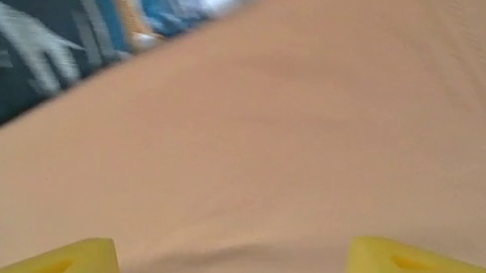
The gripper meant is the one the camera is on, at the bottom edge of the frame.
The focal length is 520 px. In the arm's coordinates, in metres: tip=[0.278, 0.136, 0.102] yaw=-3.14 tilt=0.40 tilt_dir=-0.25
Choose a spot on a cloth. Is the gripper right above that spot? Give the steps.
Cloth: at (401, 95)
Going straight down, the gripper lands at: (334, 78)
Gap right in the image ≈ 0.022 m
Gap up in the image ≈ -0.003 m
Image right, in the arm's axes = (cos(yaw), sin(yaw)) = (cos(-3.14), sin(-3.14)) = (-1.000, -0.002)
Image up, in the arm's axes = (-sin(yaw), cos(yaw)) = (0.002, -1.000)
Move = gap right * image right + gap up * image up = 0.022 * (-1.000, -0.002) + (-0.003) * (0.002, -1.000) = (-0.022, 0.003) m
Goal = tip + move = (0.278, 0.136) + (-0.022, 0.003) = (0.256, 0.139) m
Distance to move = sqrt((-0.022)^2 + 0.003^2) = 0.022 m
Lined up (within 0.02 m)? 0.022 >= 0.02, so no
